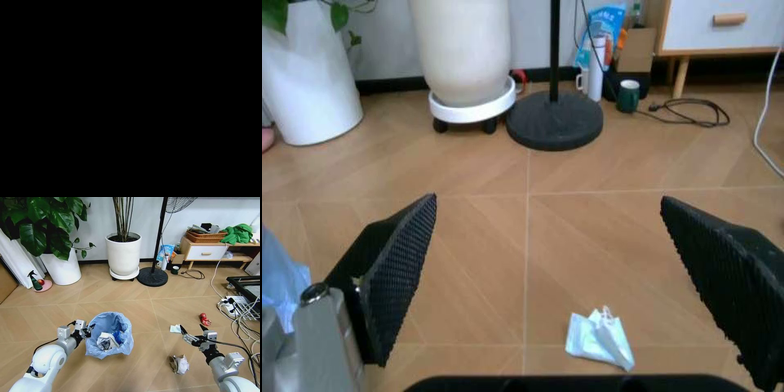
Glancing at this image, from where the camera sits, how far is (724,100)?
1.22 m

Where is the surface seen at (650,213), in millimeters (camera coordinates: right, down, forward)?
(379, 36, 767)

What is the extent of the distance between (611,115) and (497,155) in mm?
549

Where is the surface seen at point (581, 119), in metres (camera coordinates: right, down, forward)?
(0.246, -0.238, 1.077)

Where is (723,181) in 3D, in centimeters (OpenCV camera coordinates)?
(65.1, -3.7, 84.0)

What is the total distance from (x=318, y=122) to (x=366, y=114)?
26.0 cm

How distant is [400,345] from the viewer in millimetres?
553

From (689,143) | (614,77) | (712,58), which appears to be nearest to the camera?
(689,143)

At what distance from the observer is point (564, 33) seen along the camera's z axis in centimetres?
143.1

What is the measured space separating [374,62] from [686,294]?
1726mm

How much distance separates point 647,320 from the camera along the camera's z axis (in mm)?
558

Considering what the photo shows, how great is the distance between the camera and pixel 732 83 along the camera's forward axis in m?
1.34

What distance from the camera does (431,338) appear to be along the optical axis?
0.56 meters

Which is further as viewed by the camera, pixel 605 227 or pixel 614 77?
pixel 614 77

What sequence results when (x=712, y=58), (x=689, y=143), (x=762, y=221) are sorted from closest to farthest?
(x=762, y=221)
(x=689, y=143)
(x=712, y=58)

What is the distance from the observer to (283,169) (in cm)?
106.7

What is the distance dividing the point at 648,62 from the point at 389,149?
3.883 feet

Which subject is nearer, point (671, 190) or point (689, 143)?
point (671, 190)

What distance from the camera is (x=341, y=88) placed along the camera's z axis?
1198mm

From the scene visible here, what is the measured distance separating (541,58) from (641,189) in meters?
0.90

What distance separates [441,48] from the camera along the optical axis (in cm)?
97.0

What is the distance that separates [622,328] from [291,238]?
0.95 m

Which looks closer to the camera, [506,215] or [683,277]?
[683,277]
